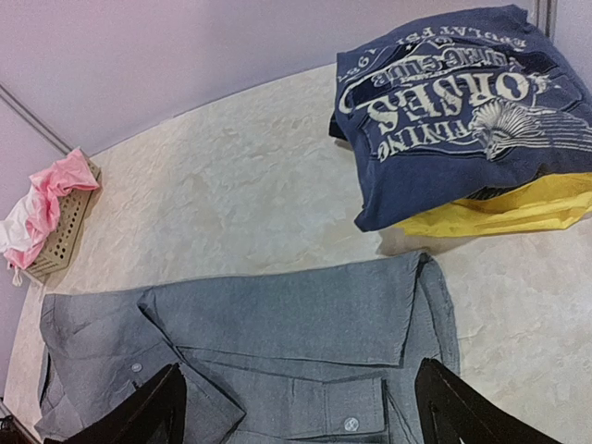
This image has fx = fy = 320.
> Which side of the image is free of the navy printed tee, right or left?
left
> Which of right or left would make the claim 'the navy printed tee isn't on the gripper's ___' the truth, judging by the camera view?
left
